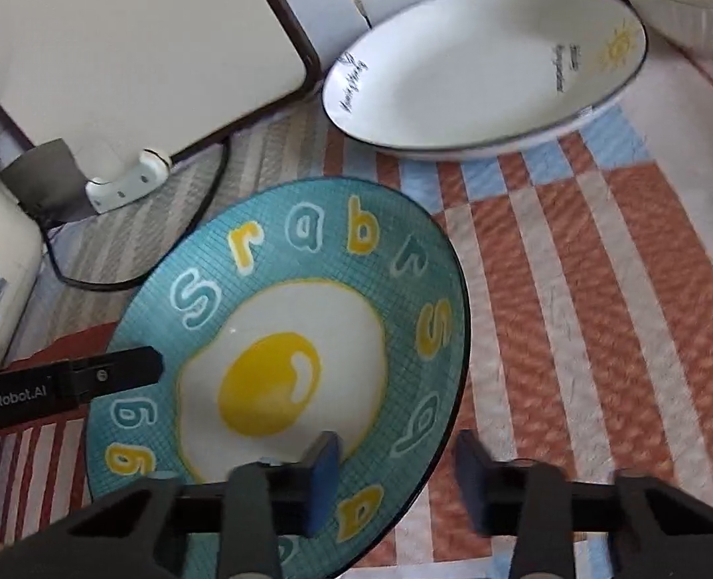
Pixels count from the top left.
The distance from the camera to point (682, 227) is 177 mm.
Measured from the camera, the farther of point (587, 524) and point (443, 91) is point (443, 91).
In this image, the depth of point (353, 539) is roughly 136 mm.
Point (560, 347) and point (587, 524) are 105 mm apart.
